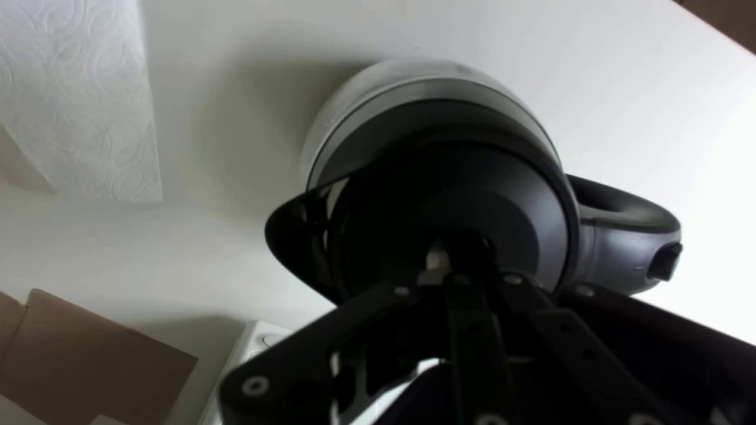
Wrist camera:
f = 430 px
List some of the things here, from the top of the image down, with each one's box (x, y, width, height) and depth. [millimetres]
- white paper towel: [0, 0, 162, 201], 346 mm
- brown cardboard piece: [0, 289, 197, 136], 438 mm
- white plastic device: [198, 321, 240, 104], 385 mm

